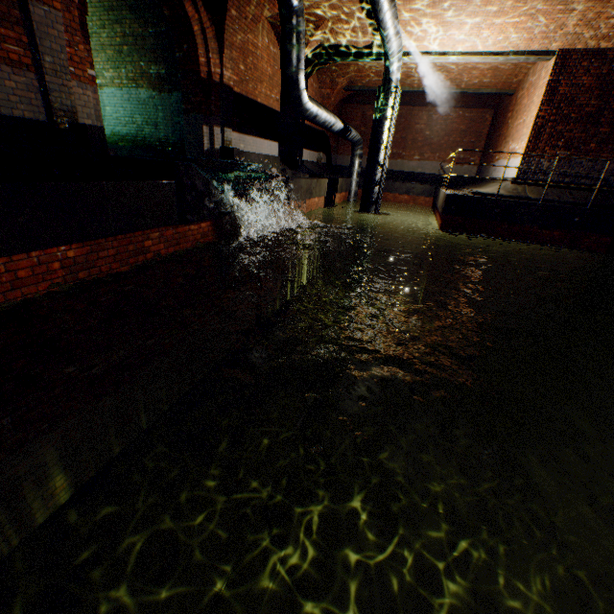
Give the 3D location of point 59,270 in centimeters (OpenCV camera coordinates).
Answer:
(-295, -44, 367)

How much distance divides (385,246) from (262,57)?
13.4 m

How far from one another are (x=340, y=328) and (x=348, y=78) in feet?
42.1

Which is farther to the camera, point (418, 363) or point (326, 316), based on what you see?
point (326, 316)

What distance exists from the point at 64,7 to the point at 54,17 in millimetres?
394

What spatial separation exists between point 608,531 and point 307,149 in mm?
17357

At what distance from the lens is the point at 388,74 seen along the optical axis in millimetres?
11281

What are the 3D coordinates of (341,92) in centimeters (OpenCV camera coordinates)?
(184, -1160, 1661)

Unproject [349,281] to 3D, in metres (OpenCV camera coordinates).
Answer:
(2.03, -1.21, 14.59)

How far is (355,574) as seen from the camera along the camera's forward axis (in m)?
4.84

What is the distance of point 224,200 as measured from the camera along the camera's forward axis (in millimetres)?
6355

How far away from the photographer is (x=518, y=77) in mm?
13180

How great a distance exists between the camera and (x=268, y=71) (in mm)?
11156

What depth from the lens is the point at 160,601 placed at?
13.4 feet

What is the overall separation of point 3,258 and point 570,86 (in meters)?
15.0

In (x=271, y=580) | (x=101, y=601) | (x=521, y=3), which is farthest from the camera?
(x=521, y=3)

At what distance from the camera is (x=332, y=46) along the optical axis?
11.4 meters

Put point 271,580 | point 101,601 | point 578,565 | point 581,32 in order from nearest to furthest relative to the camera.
point 101,601 < point 271,580 < point 578,565 < point 581,32

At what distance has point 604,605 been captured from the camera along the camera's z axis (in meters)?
4.50

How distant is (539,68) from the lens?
11.2 meters

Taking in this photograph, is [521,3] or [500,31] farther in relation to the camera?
[500,31]

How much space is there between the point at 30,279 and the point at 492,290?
39.8 ft

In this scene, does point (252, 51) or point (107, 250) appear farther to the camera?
point (252, 51)
